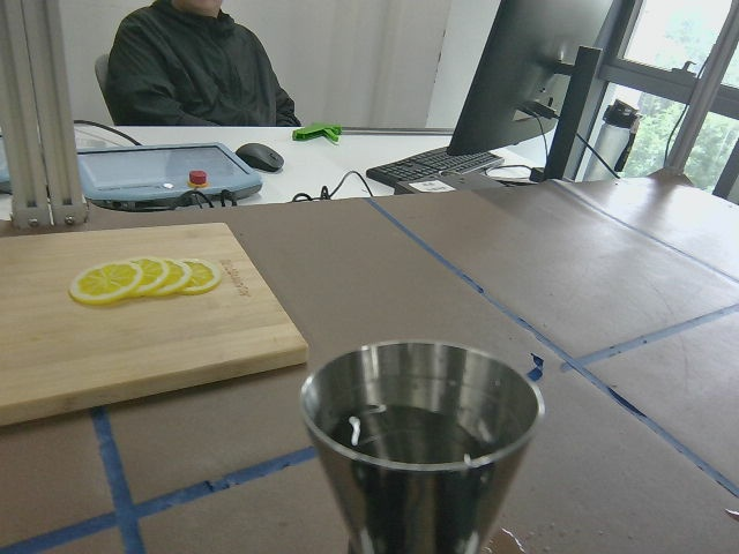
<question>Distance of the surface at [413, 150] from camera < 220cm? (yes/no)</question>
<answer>yes</answer>
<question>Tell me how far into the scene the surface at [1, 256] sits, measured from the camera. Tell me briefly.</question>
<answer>48cm.</answer>
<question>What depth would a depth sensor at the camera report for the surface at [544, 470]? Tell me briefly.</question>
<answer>Close to 39cm.</answer>
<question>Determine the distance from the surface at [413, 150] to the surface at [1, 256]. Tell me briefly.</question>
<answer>roughly 108cm</answer>
